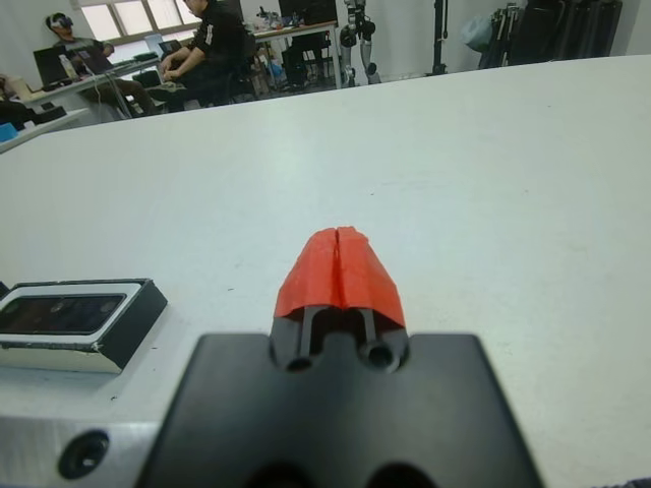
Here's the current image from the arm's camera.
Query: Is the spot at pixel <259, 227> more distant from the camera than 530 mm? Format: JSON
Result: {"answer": false}
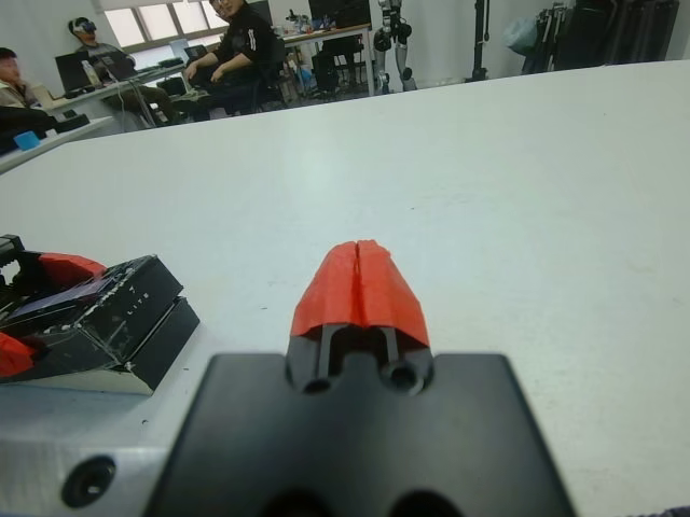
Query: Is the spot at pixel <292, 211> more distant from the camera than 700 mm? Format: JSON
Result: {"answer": false}
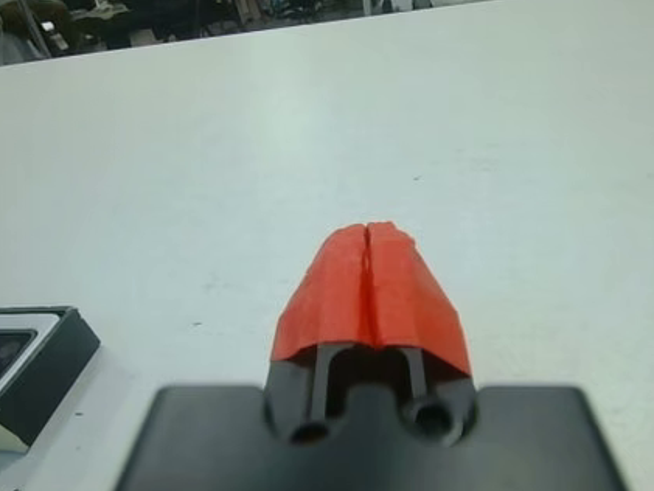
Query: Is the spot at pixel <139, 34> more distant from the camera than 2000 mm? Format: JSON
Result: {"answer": true}
